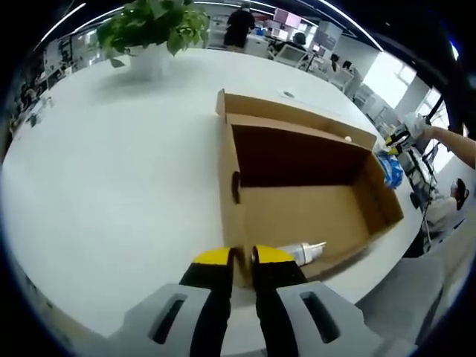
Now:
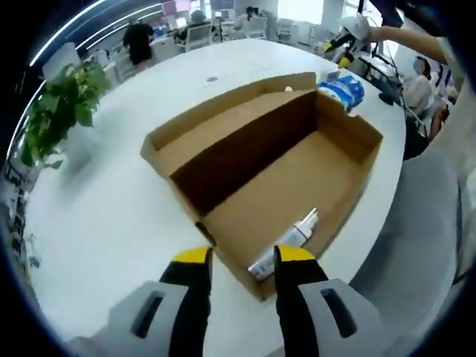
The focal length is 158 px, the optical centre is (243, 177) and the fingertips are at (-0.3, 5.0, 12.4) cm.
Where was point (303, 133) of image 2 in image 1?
[341, 181]
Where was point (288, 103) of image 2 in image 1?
[346, 143]
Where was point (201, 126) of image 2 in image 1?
[267, 119]
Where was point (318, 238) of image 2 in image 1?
[313, 267]
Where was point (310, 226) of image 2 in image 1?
[313, 254]
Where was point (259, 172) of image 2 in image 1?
[292, 186]
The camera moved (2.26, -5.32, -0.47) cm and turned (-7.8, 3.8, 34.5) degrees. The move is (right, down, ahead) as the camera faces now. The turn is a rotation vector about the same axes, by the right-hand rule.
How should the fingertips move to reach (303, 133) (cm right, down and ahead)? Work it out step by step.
Same point in image 1: (341, 181)
Lens distortion: too large to triangulate
Depth ≈ 29.7 cm
Right of the camera ≈ 12.3 cm
Down from the camera ≈ -8.9 cm
Offset = (right, down, depth) − fingertips = (12.3, -8.9, 29.7) − (-0.3, 5.0, 12.4) = (12.6, -13.9, 17.3) cm
Would the fingertips close on that exact spot? no
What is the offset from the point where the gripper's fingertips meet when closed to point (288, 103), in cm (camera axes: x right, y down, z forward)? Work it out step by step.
Same point in image 1: (346, 143)
Lens distortion: too large to triangulate
Depth ≈ 21.5 cm
Right of the camera ≈ 6.8 cm
Down from the camera ≈ -11.3 cm
Offset = (right, down, depth) − fingertips = (6.8, -11.3, 21.5) − (-0.3, 5.0, 12.4) = (7.1, -16.3, 9.1) cm
Would the fingertips close on that exact spot? no
